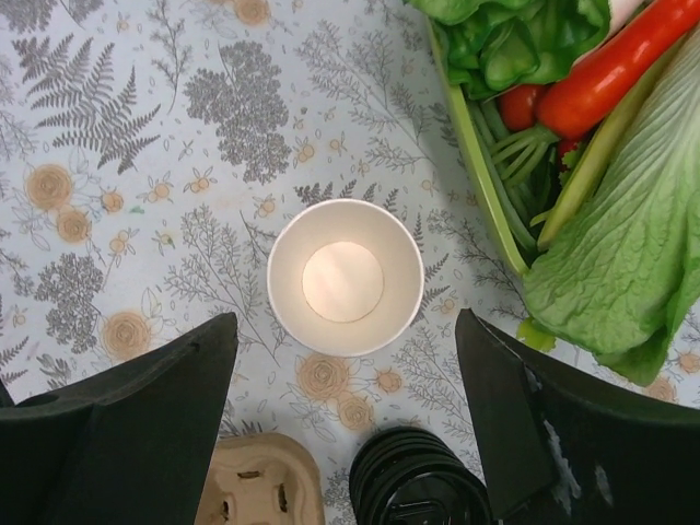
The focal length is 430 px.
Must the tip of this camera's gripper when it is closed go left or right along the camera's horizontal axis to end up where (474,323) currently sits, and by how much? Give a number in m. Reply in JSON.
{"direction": "right", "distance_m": 0.040}

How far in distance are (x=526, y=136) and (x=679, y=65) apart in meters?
0.097

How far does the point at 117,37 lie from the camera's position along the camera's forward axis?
1.255 feet

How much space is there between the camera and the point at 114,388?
0.083 meters

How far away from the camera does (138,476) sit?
8.1 cm

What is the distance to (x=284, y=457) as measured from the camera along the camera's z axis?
0.965 feet

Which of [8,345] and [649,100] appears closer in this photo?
[649,100]

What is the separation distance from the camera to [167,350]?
10.6 cm

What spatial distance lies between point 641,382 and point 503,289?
13.6 cm

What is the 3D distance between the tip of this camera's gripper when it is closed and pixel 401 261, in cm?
13.1

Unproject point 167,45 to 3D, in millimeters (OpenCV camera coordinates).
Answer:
(-164, -200, 383)

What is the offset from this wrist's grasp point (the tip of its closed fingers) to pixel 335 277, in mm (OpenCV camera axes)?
(-10, -12, 179)

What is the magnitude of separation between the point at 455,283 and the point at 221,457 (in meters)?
0.229

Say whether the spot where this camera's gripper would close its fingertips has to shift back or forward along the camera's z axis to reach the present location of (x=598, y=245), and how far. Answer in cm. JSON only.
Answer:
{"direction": "forward", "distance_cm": 9.9}

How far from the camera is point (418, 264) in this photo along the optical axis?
245mm

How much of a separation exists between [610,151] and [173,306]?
0.359 meters

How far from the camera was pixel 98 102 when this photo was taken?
0.378 meters

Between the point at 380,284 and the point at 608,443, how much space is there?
0.859 feet

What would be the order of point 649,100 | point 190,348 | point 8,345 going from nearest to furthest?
1. point 190,348
2. point 649,100
3. point 8,345

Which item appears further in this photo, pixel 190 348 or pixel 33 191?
pixel 33 191

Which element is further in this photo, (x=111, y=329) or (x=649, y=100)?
(x=111, y=329)

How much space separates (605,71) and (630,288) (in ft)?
0.477

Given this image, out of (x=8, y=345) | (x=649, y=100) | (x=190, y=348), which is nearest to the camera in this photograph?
(x=190, y=348)

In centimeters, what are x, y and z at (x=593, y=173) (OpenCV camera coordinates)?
(16.9, -6.5, 29.6)

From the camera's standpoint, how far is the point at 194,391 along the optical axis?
10.9 cm

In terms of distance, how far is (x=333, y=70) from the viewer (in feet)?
1.262

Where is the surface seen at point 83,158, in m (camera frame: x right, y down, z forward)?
(-0.235, -0.096, 0.374)
